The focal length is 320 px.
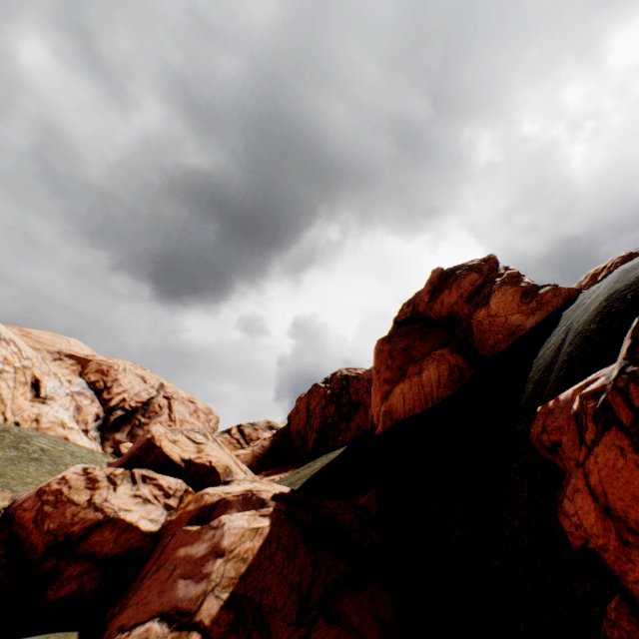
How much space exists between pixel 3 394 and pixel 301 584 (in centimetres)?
4325

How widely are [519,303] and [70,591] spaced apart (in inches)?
790

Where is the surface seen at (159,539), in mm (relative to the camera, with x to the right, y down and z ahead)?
(-5835, 8016, 11633)

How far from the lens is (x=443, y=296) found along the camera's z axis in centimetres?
1931

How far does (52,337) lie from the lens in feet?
184

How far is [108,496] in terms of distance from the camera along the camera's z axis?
12828 mm

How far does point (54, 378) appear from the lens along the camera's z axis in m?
44.8

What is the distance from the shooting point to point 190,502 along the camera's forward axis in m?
13.4

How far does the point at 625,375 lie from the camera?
4.15m

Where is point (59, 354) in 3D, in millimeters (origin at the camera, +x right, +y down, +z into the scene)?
(-42128, 5741, 51750)

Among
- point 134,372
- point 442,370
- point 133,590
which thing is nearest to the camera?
point 133,590

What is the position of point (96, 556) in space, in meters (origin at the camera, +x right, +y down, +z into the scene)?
(-7.77, 8.26, 11.12)

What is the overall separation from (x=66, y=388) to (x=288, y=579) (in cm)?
5211

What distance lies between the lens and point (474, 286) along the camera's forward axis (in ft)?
57.9

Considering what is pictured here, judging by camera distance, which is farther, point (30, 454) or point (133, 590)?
point (30, 454)

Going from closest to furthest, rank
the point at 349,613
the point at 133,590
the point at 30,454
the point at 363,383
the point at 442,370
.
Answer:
the point at 349,613, the point at 133,590, the point at 442,370, the point at 30,454, the point at 363,383

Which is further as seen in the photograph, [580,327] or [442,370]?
[442,370]

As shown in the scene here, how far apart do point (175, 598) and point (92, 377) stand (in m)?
54.0

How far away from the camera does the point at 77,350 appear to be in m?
54.8

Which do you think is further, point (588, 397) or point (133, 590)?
point (133, 590)

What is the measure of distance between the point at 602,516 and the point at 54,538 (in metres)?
15.7

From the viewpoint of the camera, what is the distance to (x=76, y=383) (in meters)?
48.4

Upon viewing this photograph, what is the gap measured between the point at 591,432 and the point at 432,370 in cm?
1273
